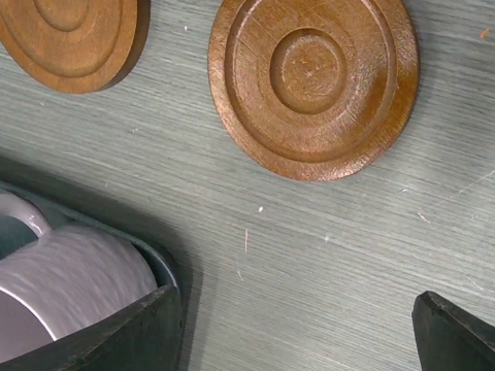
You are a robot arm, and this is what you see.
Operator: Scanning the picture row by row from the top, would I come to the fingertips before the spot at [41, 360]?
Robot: Yes.
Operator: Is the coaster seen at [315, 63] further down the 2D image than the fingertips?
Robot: No.
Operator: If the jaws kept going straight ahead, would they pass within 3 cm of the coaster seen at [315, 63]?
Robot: Yes.
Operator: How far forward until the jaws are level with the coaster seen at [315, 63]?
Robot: Around 13.0 cm.
